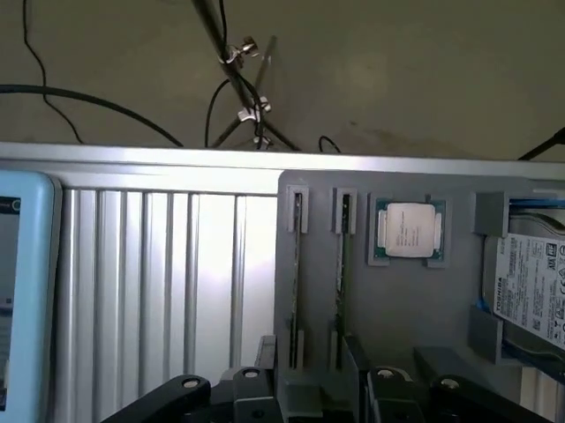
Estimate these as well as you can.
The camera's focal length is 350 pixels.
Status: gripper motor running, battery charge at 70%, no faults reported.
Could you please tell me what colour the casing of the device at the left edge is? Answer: Light blue
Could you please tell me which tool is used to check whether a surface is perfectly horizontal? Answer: A spirit level
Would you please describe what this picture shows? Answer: A black gripper is seen over a ribbed metal surface with a grey fixture holding computer parts, including a processor, two upright thin boards and a labelled drive, with a light blue device at the left and cables on the floor beyond.
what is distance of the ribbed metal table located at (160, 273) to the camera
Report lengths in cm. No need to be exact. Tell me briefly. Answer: I'd say 29 cm.
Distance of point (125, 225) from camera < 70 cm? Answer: Yes
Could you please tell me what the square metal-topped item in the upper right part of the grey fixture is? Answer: A computer processor
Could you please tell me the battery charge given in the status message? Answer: 70%
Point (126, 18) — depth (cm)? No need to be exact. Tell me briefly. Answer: Depth: 114 cm.
